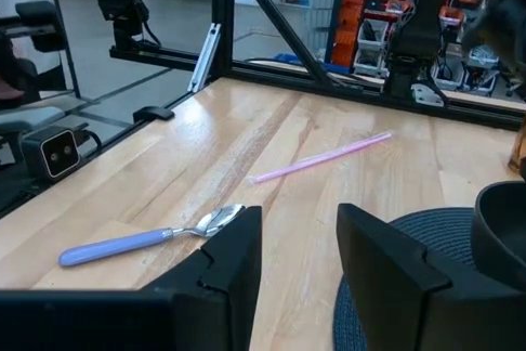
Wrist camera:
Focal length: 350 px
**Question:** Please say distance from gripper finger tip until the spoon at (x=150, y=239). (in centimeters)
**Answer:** About 24.2 cm

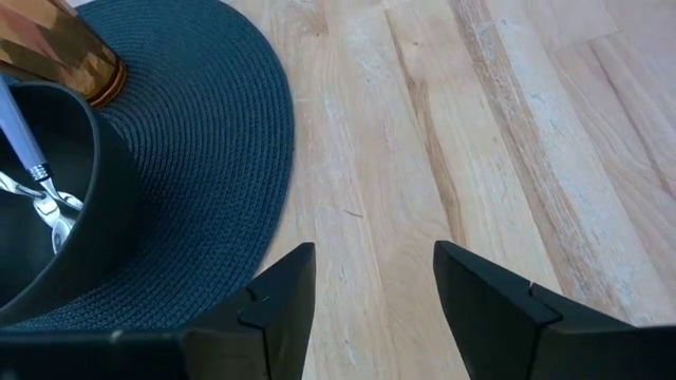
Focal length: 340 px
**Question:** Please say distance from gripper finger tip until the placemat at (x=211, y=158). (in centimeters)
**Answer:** About 18.0 cm

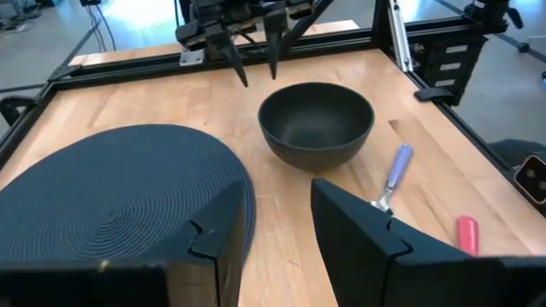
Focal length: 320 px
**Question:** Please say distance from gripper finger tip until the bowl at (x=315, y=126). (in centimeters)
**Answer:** About 37.2 cm

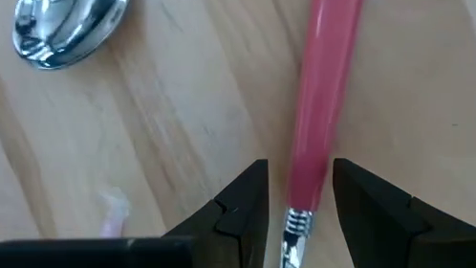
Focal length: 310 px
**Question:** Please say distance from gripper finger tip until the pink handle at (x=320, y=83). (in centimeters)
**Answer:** About 3.1 cm

